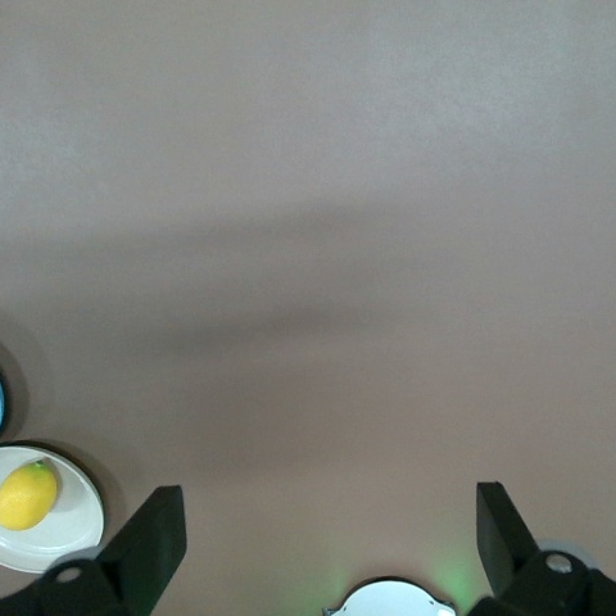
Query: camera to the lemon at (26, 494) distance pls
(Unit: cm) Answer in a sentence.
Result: In camera coordinates, the lemon at (26, 494) has a depth of 58 cm.
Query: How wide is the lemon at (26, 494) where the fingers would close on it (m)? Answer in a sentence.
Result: The lemon at (26, 494) measures 0.06 m across.
